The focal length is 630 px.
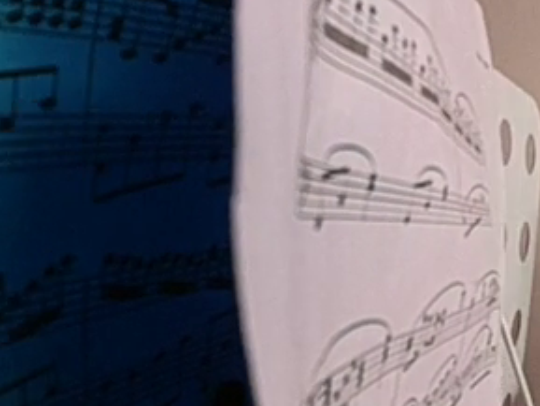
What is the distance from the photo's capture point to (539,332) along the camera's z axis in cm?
65.0

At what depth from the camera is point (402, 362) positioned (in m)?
0.114

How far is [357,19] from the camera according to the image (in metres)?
0.108

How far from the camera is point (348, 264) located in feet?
0.322

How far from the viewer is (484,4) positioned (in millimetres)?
669

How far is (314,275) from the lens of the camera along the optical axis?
89 mm

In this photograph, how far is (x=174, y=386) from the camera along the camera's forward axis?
10.5 cm
